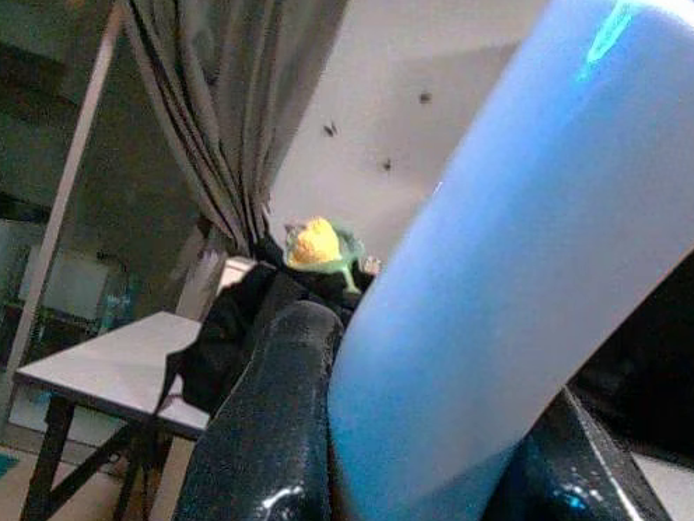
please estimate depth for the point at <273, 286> 739 mm.
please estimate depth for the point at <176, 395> 802 mm.
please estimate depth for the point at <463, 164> 63 mm.
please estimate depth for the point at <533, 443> 61 mm.
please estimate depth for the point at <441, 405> 60 mm.
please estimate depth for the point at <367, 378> 63 mm.
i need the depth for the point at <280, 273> 742 mm.
